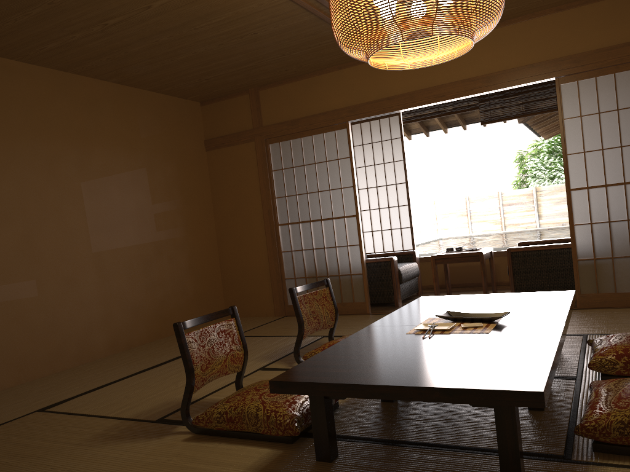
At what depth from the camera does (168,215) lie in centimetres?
565

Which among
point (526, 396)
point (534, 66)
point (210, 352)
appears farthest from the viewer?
point (534, 66)

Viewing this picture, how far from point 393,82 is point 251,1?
6.16ft

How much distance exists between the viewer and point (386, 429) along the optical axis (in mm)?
2412

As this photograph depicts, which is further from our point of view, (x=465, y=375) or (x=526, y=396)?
(x=465, y=375)

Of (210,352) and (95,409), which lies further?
(95,409)

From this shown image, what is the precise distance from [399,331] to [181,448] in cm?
118

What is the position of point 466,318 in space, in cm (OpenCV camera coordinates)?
(77, 36, 277)

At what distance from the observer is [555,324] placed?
8.25ft

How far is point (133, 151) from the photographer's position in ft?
17.4

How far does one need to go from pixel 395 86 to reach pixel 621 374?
3.37m

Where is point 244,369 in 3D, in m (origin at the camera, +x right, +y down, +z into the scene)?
(-0.39, 0.68, 3.04)

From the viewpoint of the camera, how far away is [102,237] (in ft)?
16.0

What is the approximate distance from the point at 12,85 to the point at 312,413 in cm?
369

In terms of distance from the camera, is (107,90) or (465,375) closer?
(465,375)

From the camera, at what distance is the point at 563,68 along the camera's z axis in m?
4.47

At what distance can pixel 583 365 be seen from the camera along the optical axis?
3022 mm

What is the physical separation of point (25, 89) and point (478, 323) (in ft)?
12.8

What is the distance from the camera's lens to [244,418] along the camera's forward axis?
96.5 inches

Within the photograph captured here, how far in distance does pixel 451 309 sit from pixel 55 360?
3166 millimetres

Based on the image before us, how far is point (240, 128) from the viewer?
19.8ft

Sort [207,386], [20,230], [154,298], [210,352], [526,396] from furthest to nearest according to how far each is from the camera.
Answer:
1. [154,298]
2. [20,230]
3. [207,386]
4. [210,352]
5. [526,396]

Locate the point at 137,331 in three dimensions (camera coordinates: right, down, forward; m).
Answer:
(-1.68, 0.80, 5.16)
